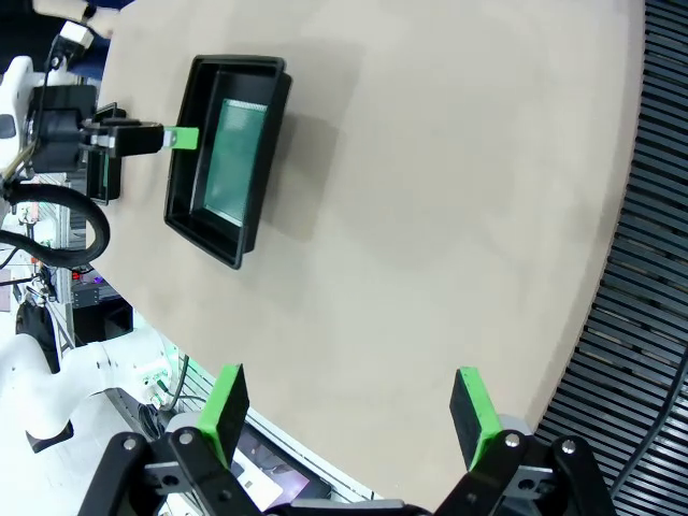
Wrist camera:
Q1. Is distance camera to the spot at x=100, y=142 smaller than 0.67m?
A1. Yep.

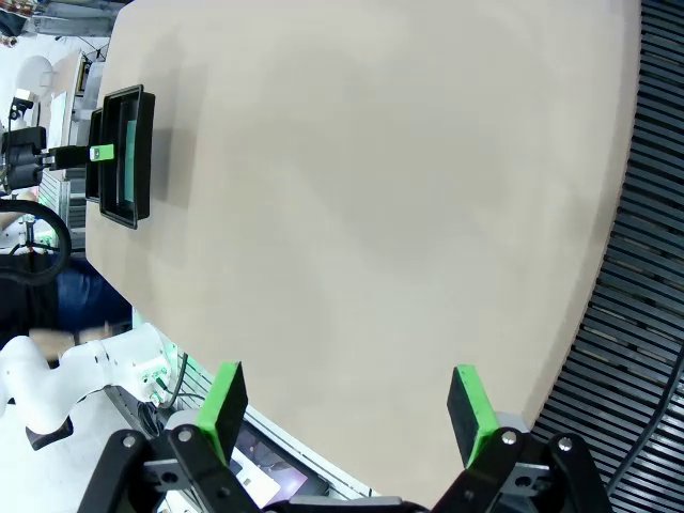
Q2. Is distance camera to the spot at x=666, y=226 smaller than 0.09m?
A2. Nope.

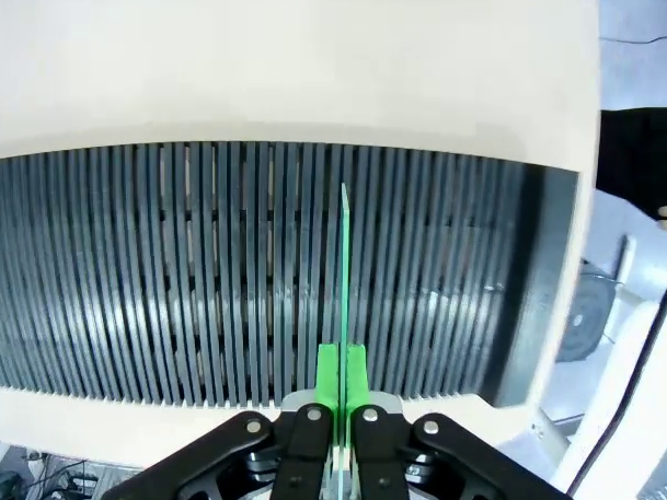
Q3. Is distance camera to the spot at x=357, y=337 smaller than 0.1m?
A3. Nope.

